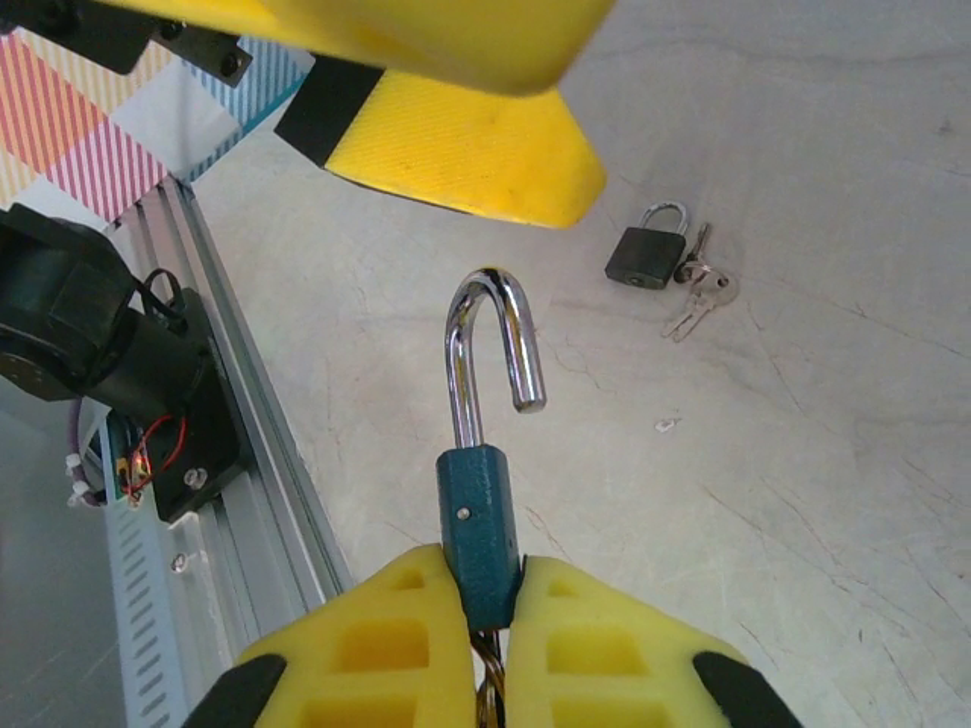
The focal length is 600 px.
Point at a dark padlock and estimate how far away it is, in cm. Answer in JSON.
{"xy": [647, 257], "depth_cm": 29.4}
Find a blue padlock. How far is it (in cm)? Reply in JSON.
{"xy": [483, 517], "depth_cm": 8.1}
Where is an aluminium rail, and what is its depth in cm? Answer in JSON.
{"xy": [264, 398], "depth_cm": 38.6}
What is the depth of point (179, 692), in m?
0.30
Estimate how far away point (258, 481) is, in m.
0.35
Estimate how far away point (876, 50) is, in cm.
30.7
